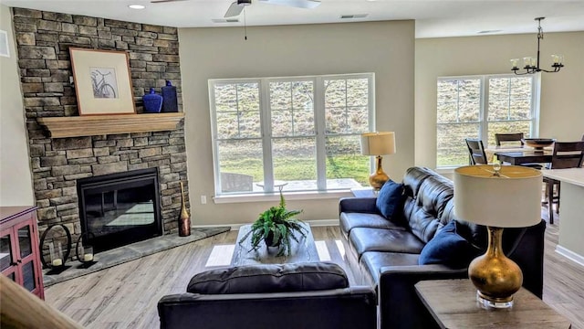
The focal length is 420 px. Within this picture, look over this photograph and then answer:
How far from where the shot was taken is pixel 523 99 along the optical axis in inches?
289

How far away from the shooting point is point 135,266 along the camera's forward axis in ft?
14.9

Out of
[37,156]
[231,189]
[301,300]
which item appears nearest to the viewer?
[301,300]

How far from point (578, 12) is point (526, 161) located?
2.01 meters

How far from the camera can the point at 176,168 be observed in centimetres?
562

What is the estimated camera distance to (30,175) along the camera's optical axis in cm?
439

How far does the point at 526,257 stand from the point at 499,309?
26.3 inches

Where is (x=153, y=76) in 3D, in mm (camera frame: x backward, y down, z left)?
(-5324, -1110, 1742)

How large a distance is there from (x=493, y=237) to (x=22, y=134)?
4396mm

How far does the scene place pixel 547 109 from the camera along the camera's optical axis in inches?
288

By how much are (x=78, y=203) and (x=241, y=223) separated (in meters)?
2.05

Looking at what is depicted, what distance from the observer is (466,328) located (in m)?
1.95

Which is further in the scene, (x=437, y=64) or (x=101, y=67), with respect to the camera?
(x=437, y=64)

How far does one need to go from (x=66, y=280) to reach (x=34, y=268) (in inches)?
26.8

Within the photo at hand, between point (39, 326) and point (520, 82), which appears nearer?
point (39, 326)

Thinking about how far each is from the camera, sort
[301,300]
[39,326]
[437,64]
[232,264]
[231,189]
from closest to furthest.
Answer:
[39,326] → [301,300] → [232,264] → [231,189] → [437,64]

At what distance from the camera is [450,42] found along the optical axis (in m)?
7.15

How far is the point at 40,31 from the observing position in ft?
14.4

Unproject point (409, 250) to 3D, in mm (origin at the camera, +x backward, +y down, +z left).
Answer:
(-3318, 677, -921)

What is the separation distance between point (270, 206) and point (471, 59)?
4316mm

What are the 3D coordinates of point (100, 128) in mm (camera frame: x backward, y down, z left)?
(-4723, -403, 2137)

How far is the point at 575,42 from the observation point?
720cm

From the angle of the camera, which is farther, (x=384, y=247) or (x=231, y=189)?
(x=231, y=189)
